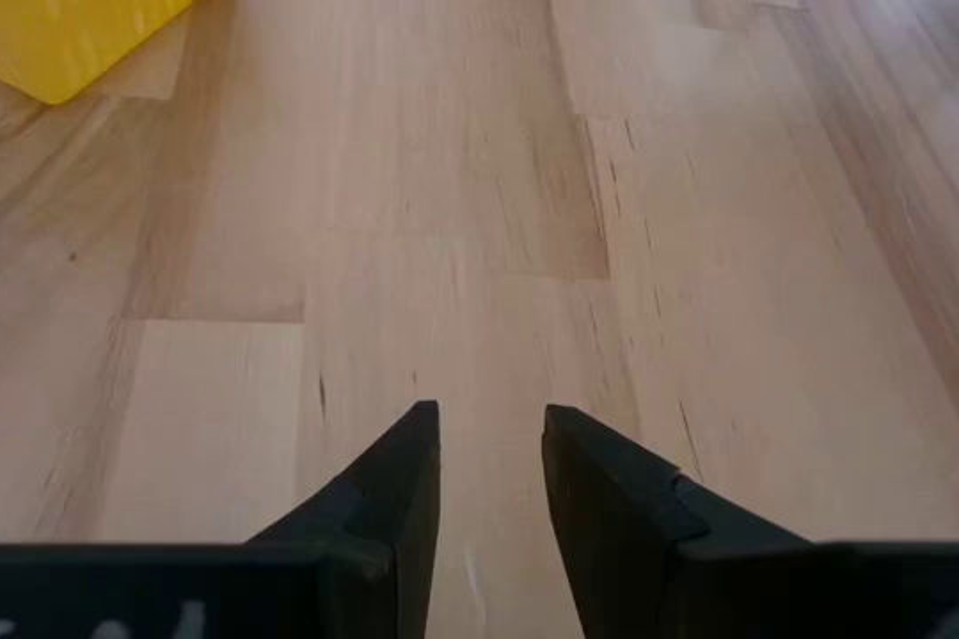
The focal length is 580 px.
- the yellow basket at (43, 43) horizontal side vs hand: Left
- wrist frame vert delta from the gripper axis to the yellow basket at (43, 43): Up by 7 centimetres
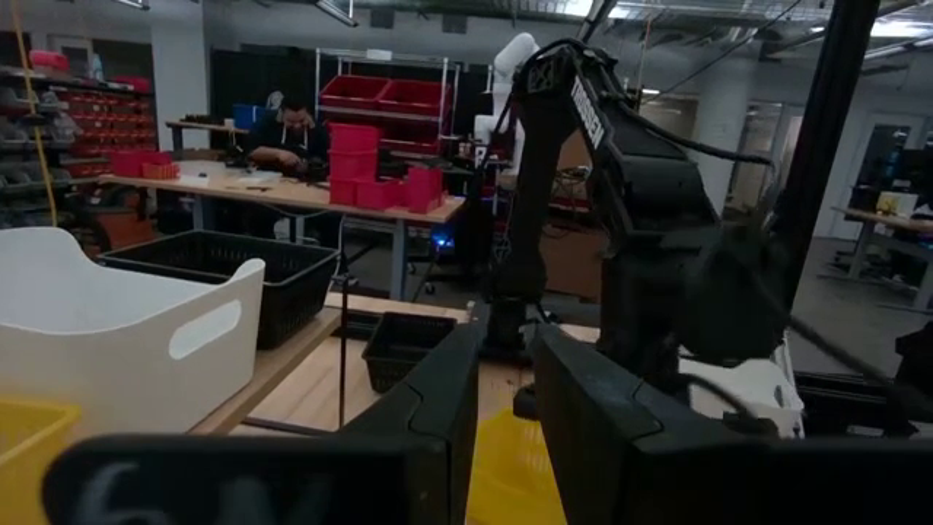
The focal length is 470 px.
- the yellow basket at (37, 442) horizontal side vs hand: Left
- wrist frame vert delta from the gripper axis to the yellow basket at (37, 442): Down by 6 centimetres
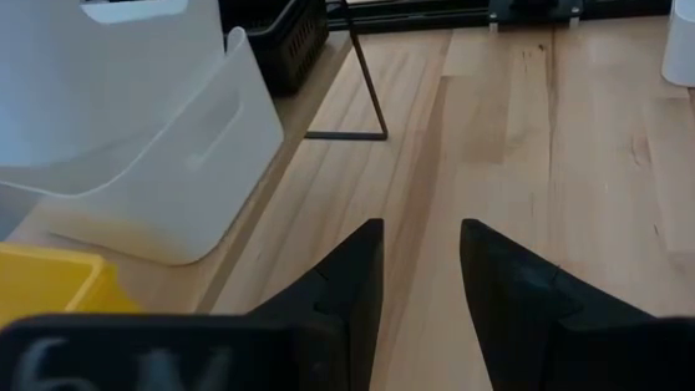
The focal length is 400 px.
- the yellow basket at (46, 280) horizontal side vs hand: Left
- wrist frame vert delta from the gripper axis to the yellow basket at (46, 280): Down by 6 centimetres
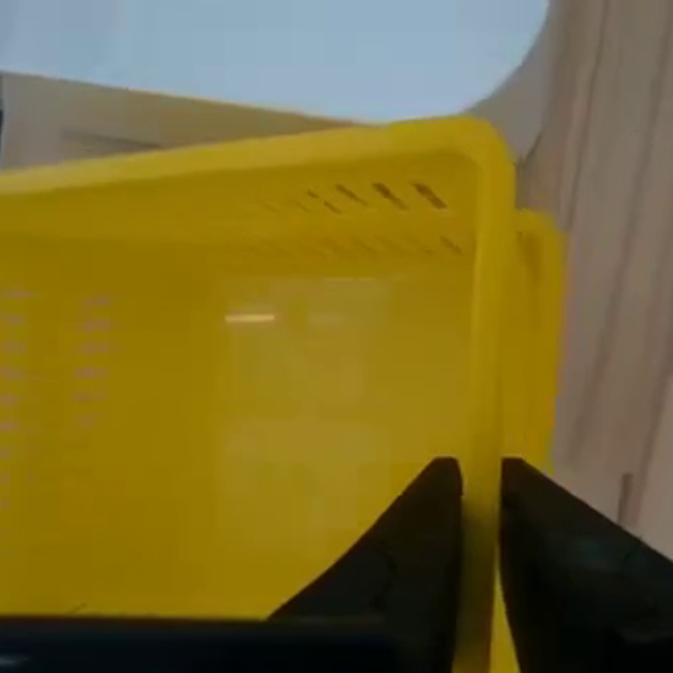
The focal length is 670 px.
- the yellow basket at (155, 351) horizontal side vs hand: Left
